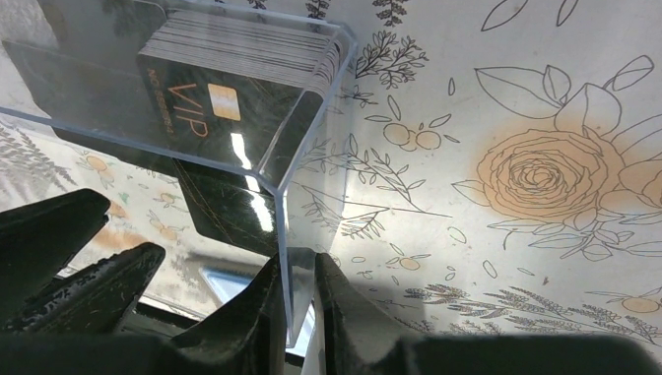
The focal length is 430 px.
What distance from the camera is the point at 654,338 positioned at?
18.3 cm

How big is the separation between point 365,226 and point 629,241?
95 millimetres

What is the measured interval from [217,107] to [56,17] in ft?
0.282

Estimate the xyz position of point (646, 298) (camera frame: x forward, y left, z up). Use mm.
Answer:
(167, -120, -43)

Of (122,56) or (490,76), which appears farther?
(122,56)

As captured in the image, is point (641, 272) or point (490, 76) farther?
point (641, 272)

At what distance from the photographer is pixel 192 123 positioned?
0.126 m

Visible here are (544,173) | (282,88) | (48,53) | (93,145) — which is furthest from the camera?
(93,145)

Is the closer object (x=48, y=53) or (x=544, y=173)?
(x=544, y=173)

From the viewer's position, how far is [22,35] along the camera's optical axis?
16.5cm

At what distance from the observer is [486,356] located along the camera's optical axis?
1.30 inches

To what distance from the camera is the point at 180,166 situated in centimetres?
14.2

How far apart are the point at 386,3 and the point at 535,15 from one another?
0.118 ft

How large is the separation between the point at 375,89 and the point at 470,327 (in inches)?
5.86

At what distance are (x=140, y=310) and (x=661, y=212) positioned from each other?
16.55 inches

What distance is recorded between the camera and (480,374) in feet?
0.105

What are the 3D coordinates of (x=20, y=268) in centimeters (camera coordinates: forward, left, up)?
(11.8, 9.2, -2.4)

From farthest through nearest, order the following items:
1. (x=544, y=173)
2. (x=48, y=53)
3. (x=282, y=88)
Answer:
(x=48, y=53)
(x=544, y=173)
(x=282, y=88)

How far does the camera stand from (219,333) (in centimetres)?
7.6

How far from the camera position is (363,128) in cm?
14.9

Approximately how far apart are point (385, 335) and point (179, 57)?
0.091 metres

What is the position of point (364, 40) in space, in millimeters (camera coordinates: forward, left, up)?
(125, -9, 42)

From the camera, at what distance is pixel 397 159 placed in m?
0.155
